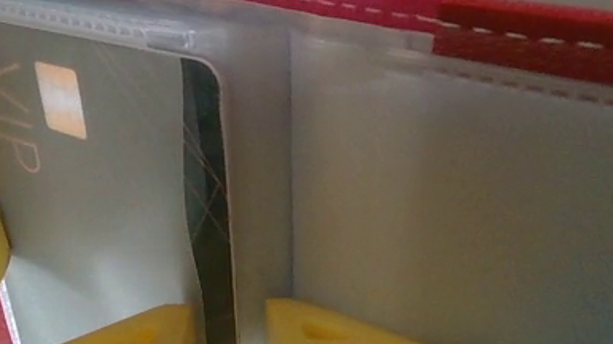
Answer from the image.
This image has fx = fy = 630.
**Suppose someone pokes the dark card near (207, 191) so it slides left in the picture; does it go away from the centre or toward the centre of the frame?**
away from the centre

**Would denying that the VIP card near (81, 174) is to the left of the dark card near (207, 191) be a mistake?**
yes

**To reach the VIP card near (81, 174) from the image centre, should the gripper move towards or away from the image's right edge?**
away from

